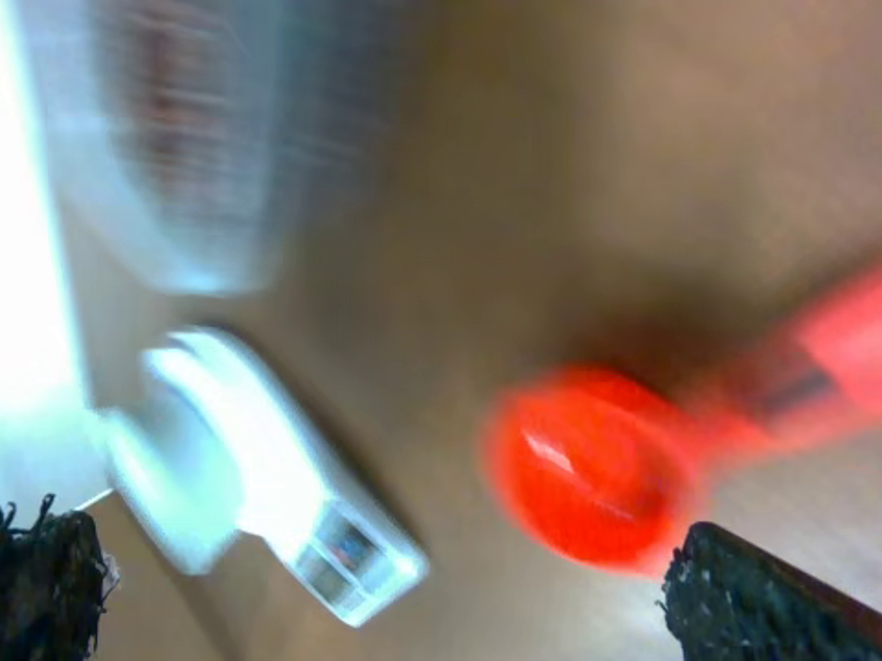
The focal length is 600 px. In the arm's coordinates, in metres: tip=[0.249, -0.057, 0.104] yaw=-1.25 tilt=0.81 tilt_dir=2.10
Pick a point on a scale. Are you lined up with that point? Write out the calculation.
Scale: pixel (226, 469)
Where the gripper would land if lowered vertically: (701, 295)
Error right in the picture ≈ -0.203 m
Error up in the picture ≈ -0.177 m
Picture right, in the arm's axes = (cos(yaw), sin(yaw)) = (cos(-1.25), sin(-1.25)) = (0.315, -0.949)
Picture up, in the arm's axes = (-sin(yaw), cos(yaw)) = (0.949, 0.315)
Move = error right × picture right + error up × picture up = -0.203 × (0.315, -0.949) + (-0.177) × (0.949, 0.315) = (-0.232, 0.137) m
Target = tip + move = (0.249, -0.057) + (-0.232, 0.137) = (0.017, 0.080) m
Distance to move = √((-0.232)² + 0.137²) = 0.269 m
Lined up (within 0.02 m)? 0.269 ≥ 0.02, so no
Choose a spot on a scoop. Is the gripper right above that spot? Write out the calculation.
Scoop: pixel (607, 452)
Where the gripper would land if lowered vertically: (701, 295)
Error right in the picture ≈ -0.007 m
Error up in the picture ≈ -0.053 m
Picture right, in the arm's axes = (cos(yaw), sin(yaw)) = (cos(-1.25), sin(-1.25)) = (0.315, -0.949)
Picture up, in the arm's axes = (-sin(yaw), cos(yaw)) = (0.949, 0.315)
Move = error right × picture right + error up × picture up = -0.007 × (0.315, -0.949) + (-0.053) × (0.949, 0.315) = (-0.053, -0.010) m
Target = tip + move = (0.249, -0.057) + (-0.053, -0.010) = (0.196, -0.067) m
Distance to move = √((-0.053)² + (-0.010)²) = 0.054 m
Lined up (within 0.02 m)? 0.054 ≥ 0.02, so no
